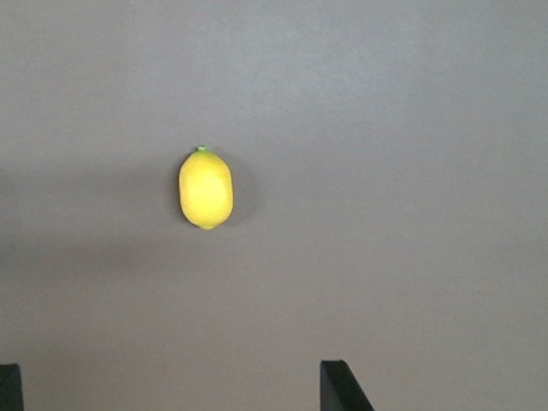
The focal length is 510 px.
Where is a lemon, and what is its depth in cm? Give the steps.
Location: (207, 198)
Endpoints: (205, 148), (205, 228)
Span in the image = 228 − 148 = 80 px
True span ≈ 8.8 cm
Distance from the camera = focal length × true span ÷ span in the image = 510 × 8.8 ÷ 80 = 56.1 cm
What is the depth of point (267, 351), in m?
0.636
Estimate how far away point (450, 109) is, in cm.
58.8
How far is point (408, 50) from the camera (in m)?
0.578
